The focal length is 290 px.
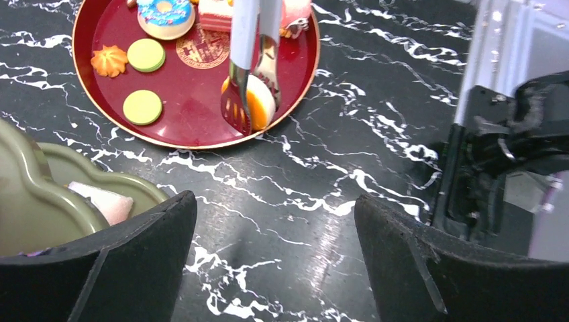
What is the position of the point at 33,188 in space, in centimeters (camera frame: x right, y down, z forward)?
(-16.4, 1.7, 19.1)

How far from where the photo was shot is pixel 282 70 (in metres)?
0.387

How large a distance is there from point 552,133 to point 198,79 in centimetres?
37.4

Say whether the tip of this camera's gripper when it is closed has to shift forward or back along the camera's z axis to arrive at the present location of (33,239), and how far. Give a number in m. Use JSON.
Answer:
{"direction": "forward", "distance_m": 0.038}

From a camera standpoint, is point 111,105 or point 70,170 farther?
point 111,105

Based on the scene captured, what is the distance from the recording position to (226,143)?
32.9cm

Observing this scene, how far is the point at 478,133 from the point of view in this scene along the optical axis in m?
0.370

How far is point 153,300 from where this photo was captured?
0.099m

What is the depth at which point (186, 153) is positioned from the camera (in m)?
0.349

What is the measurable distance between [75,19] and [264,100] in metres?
0.289

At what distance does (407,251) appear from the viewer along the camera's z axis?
88mm

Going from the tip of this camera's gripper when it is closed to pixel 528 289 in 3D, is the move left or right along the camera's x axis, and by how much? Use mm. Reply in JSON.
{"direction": "right", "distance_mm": 45}

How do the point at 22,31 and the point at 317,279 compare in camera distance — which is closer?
the point at 317,279

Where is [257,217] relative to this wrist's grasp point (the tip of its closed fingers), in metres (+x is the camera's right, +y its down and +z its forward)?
(-0.023, 0.044, 0.189)

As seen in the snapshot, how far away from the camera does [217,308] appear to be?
12.19 inches

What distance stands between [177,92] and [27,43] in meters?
0.202

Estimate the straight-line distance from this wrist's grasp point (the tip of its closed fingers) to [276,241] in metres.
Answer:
0.197

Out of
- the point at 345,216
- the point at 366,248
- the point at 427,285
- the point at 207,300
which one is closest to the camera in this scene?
the point at 427,285

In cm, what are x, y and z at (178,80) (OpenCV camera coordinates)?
(-12.8, -10.6, 36.7)

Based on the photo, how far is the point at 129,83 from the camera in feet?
1.180

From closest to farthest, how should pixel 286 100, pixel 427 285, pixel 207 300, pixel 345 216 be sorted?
1. pixel 427 285
2. pixel 207 300
3. pixel 345 216
4. pixel 286 100

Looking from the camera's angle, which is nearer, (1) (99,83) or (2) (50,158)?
(2) (50,158)

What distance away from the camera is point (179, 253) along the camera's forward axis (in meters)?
0.124

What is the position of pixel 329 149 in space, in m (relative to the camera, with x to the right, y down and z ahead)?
(0.064, -0.018, 0.369)

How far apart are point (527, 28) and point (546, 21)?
41 millimetres

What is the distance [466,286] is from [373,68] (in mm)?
392

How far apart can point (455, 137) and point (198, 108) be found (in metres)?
0.341
